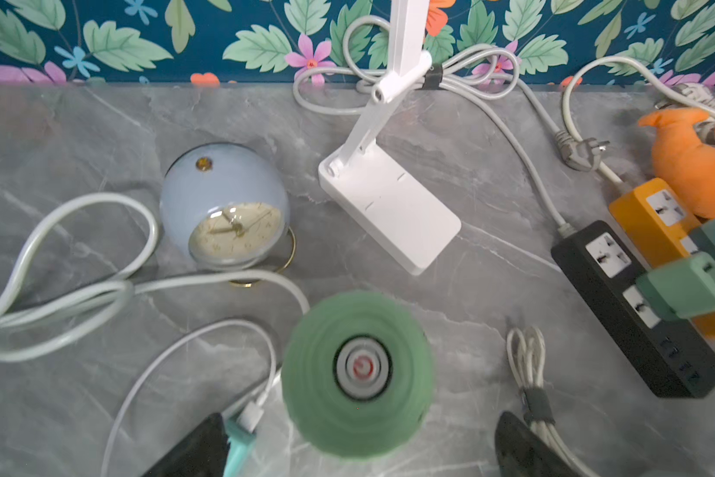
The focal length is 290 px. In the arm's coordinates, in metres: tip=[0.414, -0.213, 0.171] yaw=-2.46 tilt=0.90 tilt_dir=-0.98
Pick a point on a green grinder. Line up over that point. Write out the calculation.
Green grinder: pixel (355, 374)
Spot straight below the gripper: (355, 420)
Offset right in the image ≈ 0.000 m
Offset up in the image ≈ 0.018 m
Image right, in the arm's axes = (cos(yaw), sin(yaw)) = (cos(-2.46), sin(-2.46)) = (-0.777, -0.630)
Image up, in the arm's axes = (-sin(yaw), cos(yaw)) = (0.630, -0.777)
Move = offset right · image right + offset up · image up = 0.000 · (-0.777, -0.630) + 0.018 · (0.630, -0.777) = (0.011, -0.014) m
Target = tip + move = (0.414, -0.213) + (0.011, -0.014) = (0.425, -0.227) m
Length of the move = √(0.011² + (-0.014)²) = 0.018 m
Lined up already (within 0.02 m)? 0.018 < 0.02, so yes
